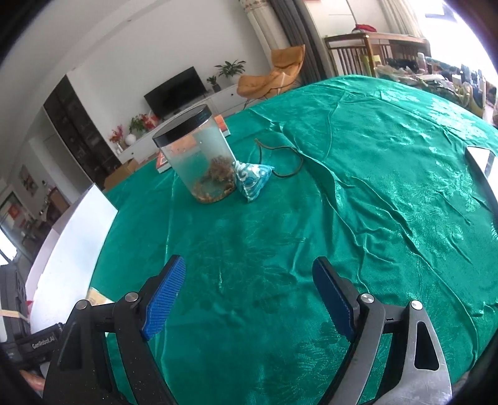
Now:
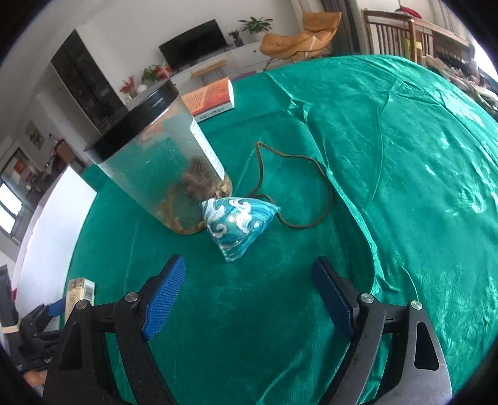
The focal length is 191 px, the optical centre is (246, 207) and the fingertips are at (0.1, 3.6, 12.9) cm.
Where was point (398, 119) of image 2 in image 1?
[343, 116]
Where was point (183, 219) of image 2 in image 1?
[212, 193]
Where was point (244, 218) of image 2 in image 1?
[256, 168]
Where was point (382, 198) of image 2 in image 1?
[333, 154]
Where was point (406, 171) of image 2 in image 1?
[348, 140]
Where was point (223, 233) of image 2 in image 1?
[245, 177]
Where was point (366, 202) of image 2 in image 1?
[323, 158]
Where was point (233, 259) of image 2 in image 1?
[252, 198]
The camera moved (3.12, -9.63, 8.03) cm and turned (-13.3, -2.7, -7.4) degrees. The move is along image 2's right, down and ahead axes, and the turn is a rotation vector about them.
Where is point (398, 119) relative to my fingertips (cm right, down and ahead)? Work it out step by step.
Same point in image 1: (343, 116)
Lens distortion: too large to triangulate
Estimated depth ≈ 15.6 cm
Right of the camera ≈ 18.2 cm
Down from the camera ≈ -10.4 cm
From the fingertips = (right, down, depth) - fingertips = (18.2, -10.4, 15.6) - (0.1, 3.6, 12.9) = (18.1, -14.0, 2.7) cm
Is that point where the fingertips would close? no
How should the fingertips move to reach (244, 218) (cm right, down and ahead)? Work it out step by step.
Same point in image 1: (256, 168)
Lens distortion: small
With the camera's turn undone = (256, 168) rotated by (13.3, 2.7, 7.4) degrees = (275, 121)
Parallax in y = 121 - 218 = -97 px
Pixels from centre = 121 - 207 = -86 px
Depth = (focal length * move down - pixels from centre * move ahead) / parallax = (191 * (-9.63) - (-86) * 8.03) / (-97) = (-1839.33 - (-690.58)) / (-97) = -1148.75 / (-97) = 11.8 cm
Right of the camera = (x - centre x) * depth / focal length = (244 - 246) * 11.8 / 191 = -0.1 cm
Down from the camera = (y - centre y) * depth / focal length = (218 - 207) * 11.8 / 191 = 0.7 cm
From the fingertips = (right, down, depth) - fingertips = (-0.1, 0.7, 11.8) - (0.1, 3.6, 12.9) = (-0.2, -2.9, -1.1) cm
Is that point where the fingertips would close? no
